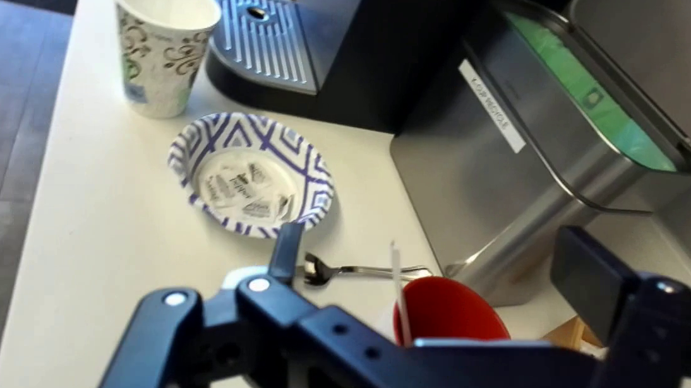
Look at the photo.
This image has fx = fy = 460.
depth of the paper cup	404 mm
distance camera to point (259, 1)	614 mm
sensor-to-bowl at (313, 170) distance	461 mm
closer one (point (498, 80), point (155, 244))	point (155, 244)
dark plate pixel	not visible
